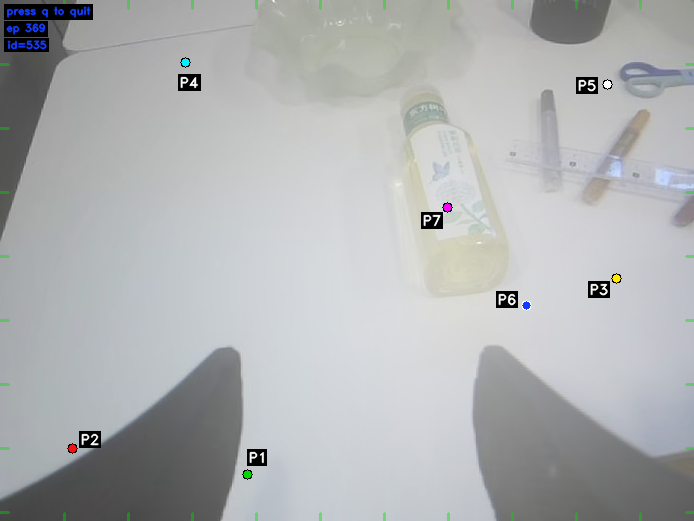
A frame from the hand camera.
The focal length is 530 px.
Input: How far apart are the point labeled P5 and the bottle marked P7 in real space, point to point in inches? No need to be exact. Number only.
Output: 11
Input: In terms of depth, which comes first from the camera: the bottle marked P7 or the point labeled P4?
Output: bottle marked P7
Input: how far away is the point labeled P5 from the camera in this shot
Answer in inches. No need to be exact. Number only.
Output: 22
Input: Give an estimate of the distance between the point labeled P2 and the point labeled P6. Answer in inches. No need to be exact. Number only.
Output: 13
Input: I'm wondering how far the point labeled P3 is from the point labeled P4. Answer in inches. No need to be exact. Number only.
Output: 20
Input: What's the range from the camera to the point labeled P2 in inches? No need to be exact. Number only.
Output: 14
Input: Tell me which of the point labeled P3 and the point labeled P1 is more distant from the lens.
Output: point labeled P3
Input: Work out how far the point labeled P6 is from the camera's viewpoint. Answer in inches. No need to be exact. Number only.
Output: 16
